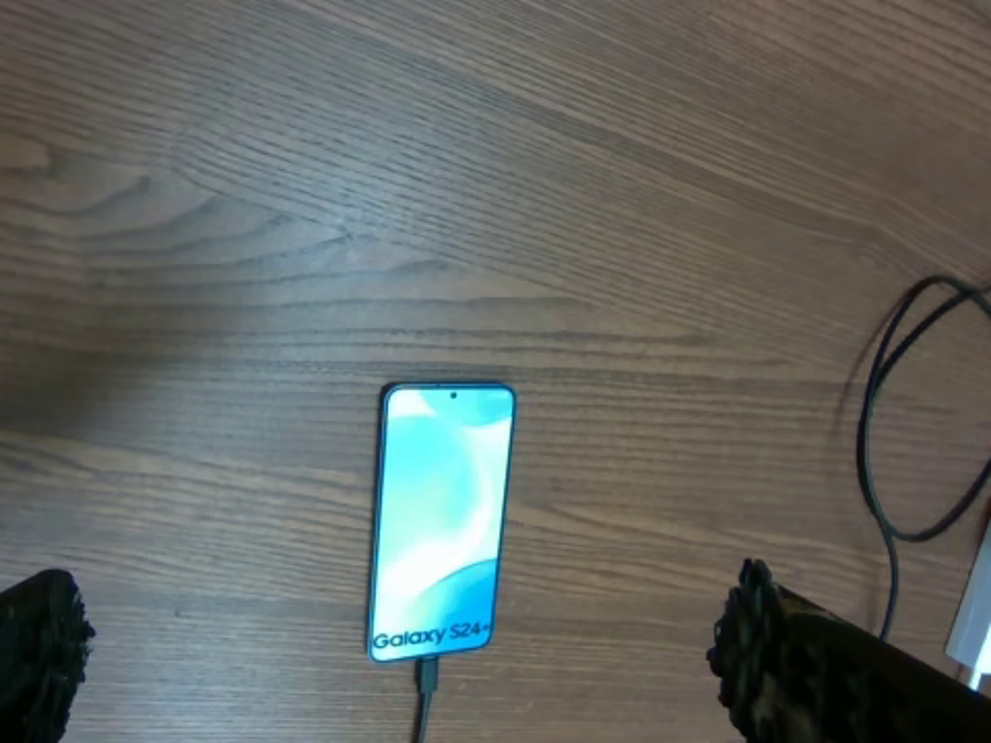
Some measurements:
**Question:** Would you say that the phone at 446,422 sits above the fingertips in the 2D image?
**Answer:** Yes

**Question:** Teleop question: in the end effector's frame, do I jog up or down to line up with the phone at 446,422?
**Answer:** Down

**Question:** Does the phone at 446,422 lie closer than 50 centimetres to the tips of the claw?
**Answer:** Yes

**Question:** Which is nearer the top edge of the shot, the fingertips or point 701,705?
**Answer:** The fingertips

